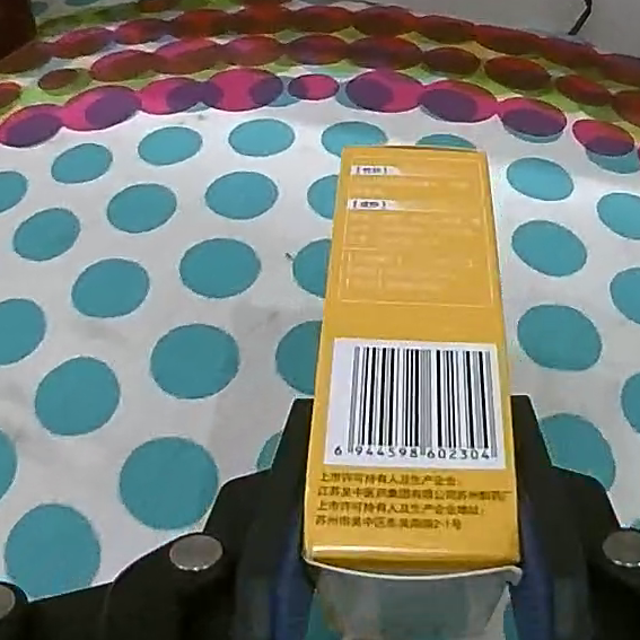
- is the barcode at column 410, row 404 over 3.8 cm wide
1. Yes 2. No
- 2. No
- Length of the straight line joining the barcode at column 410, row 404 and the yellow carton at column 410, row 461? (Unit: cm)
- 0.9 cm
